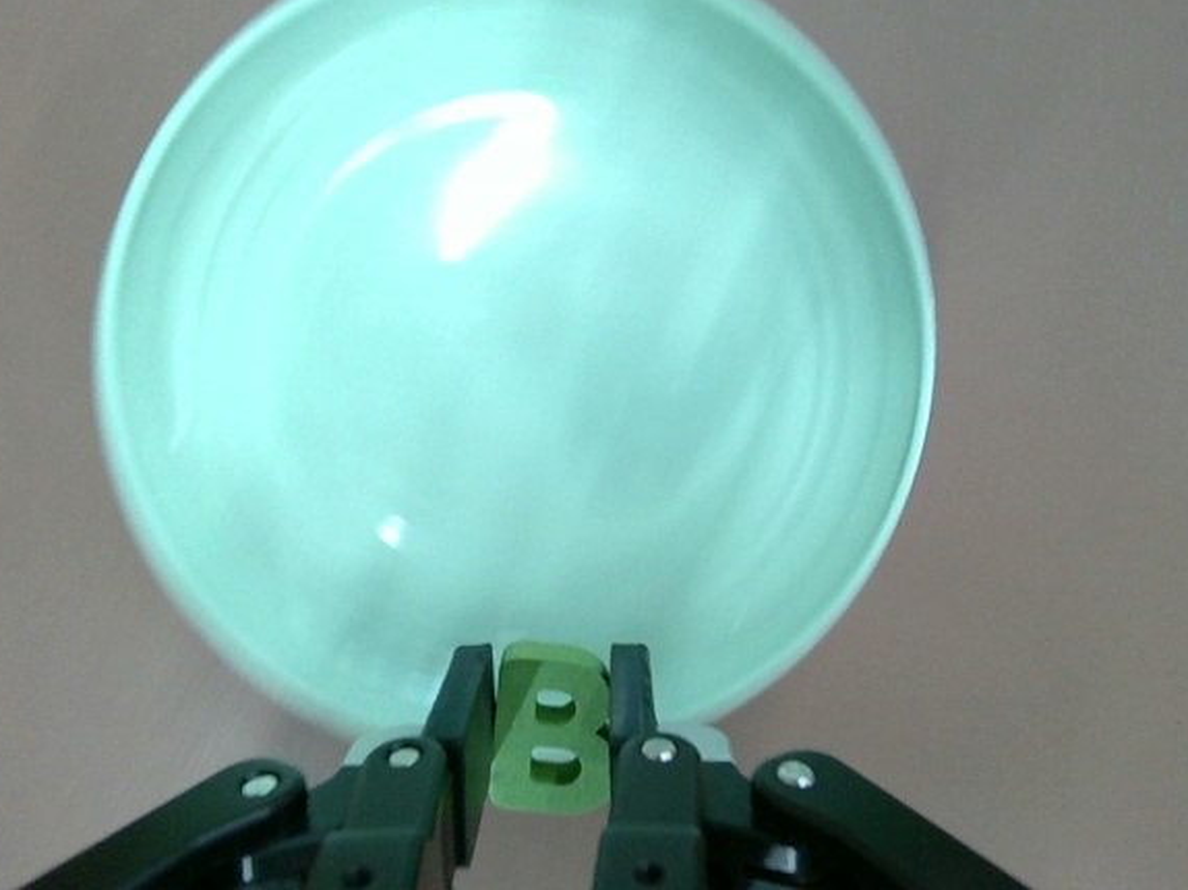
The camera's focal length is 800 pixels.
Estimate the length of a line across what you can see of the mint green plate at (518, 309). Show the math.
Real span ~ 19.4 cm
Edges: (98, 340), (929, 311)
Span in the image = sqrt((929 - 98)**2 + (340 - 311)**2) = 832 px
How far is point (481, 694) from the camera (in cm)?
14.3
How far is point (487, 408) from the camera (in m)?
0.21
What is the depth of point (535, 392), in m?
0.21
